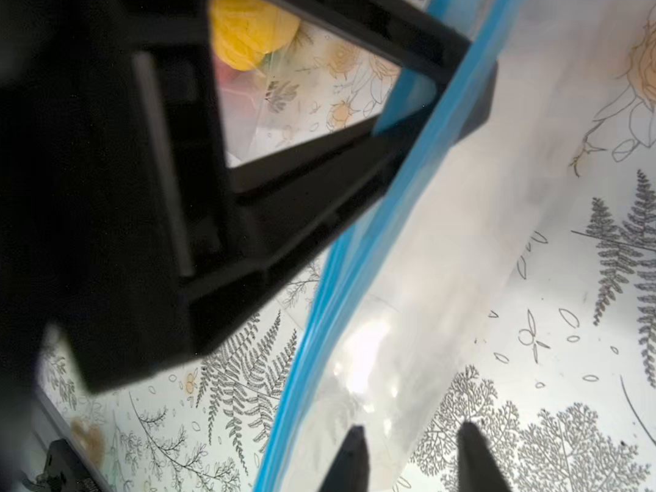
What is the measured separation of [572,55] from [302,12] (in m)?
0.160

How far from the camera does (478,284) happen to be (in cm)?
19.0

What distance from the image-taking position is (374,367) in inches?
9.00

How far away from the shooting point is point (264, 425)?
0.935 ft

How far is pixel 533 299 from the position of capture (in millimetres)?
171

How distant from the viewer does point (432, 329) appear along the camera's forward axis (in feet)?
0.674

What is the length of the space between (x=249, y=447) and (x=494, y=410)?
0.573 feet

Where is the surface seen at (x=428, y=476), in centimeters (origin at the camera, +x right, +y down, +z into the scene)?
(5.1, 10.5, 20.3)

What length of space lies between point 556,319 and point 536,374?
0.024 m

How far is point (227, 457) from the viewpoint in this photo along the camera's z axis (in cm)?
30.9

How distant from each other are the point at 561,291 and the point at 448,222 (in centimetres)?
6.2

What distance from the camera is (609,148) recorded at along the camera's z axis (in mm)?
152

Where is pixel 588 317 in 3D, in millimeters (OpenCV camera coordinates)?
(109, 28, 156)

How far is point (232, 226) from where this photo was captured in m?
0.067

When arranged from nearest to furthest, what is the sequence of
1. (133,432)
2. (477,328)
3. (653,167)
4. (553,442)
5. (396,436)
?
(653,167) < (553,442) < (477,328) < (396,436) < (133,432)

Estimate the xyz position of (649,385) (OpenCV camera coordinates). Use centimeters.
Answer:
(12.3, 5.0, 14.0)

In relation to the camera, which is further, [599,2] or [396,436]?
[396,436]

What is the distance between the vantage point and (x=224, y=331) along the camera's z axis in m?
0.074

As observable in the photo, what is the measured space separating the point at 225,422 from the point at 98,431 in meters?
0.192

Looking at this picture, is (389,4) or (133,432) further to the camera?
(133,432)

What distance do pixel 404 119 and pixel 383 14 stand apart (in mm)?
22

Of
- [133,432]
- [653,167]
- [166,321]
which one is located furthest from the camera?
[133,432]
